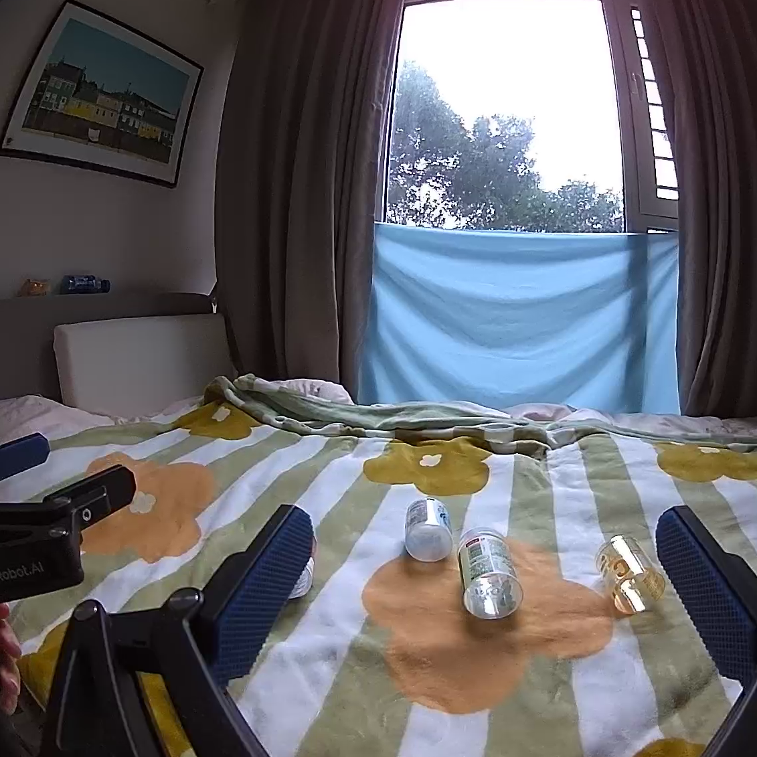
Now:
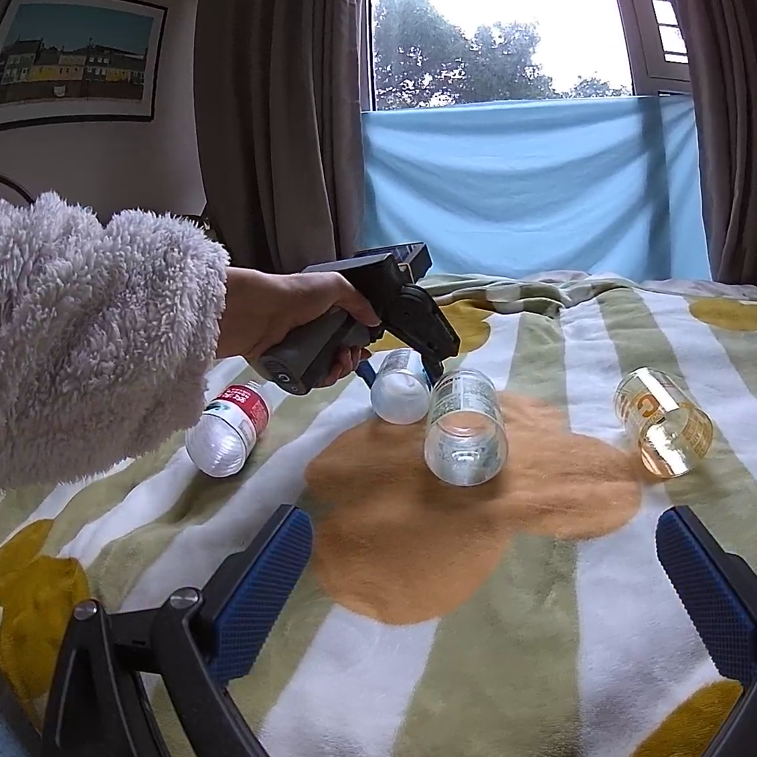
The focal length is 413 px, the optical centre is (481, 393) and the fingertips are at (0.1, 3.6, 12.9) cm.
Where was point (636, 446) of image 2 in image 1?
[610, 593]
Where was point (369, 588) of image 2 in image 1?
[434, 691]
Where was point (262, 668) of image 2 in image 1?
[376, 747]
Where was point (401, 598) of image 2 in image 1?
[459, 697]
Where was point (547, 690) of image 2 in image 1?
[564, 745]
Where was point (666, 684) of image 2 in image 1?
[630, 741]
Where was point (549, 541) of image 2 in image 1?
[553, 660]
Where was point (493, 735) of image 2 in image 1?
out of view
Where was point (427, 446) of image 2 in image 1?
[465, 594]
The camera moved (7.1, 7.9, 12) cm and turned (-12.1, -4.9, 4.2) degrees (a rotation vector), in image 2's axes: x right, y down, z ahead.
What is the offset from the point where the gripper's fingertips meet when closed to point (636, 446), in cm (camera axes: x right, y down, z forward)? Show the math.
Same point in image 1: (610, 593)
Lens distortion: too large to triangulate
Depth ~ 30.5 cm
Right of the camera ~ 12.1 cm
Down from the camera ~ 4.1 cm
From the fingertips = (right, down, depth) - fingertips = (12.1, 4.1, 30.5) - (0.1, 3.6, 12.9) = (12.0, 0.5, 17.6) cm
If I closed now, would that point be between the fingertips? no
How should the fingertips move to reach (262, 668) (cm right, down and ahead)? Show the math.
Same point in image 1: (376, 747)
Lens distortion: too large to triangulate
Depth ~ 15.4 cm
Right of the camera ~ -11.2 cm
Down from the camera ~ 14.1 cm
From the fingertips = (right, down, depth) - fingertips = (-11.2, 14.1, 15.4) - (0.1, 3.6, 12.9) = (-11.3, 10.5, 2.5) cm
If I closed now, would that point be between the fingertips? no
